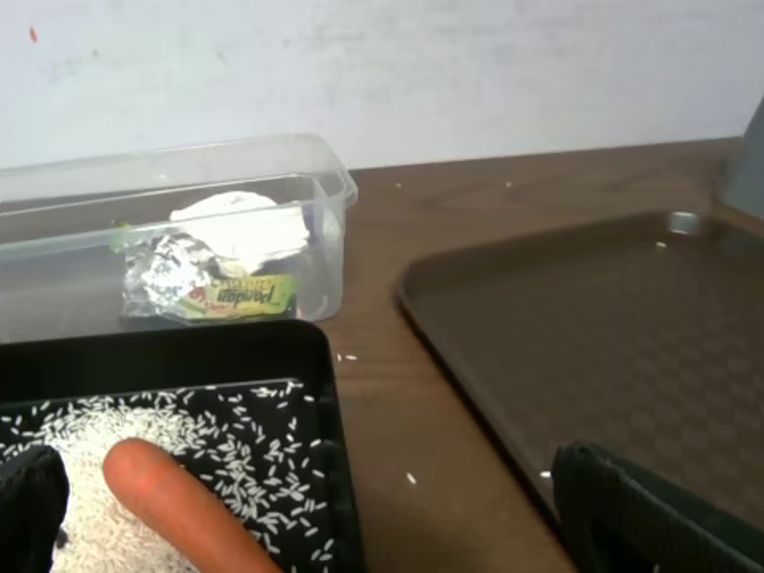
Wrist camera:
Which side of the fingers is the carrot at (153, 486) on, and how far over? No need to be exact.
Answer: left 7 centimetres
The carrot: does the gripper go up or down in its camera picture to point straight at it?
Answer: down
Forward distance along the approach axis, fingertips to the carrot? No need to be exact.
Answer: 10 centimetres
